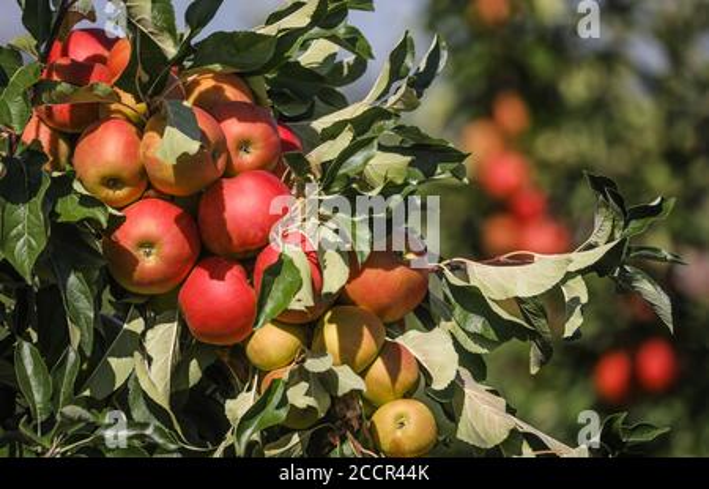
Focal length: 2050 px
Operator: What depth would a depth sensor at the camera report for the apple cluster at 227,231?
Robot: around 157 cm
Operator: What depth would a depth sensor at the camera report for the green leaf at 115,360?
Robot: around 160 cm
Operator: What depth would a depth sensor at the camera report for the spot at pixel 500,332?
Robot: around 163 cm
